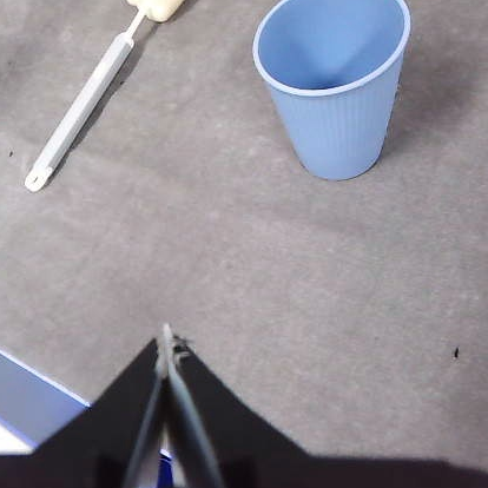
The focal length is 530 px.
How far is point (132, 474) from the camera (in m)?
0.082
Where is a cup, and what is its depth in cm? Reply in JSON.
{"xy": [334, 74], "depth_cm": 36.6}
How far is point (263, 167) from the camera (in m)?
0.395
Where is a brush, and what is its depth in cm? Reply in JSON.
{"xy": [93, 86], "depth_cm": 47.7}
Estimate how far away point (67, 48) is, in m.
0.524
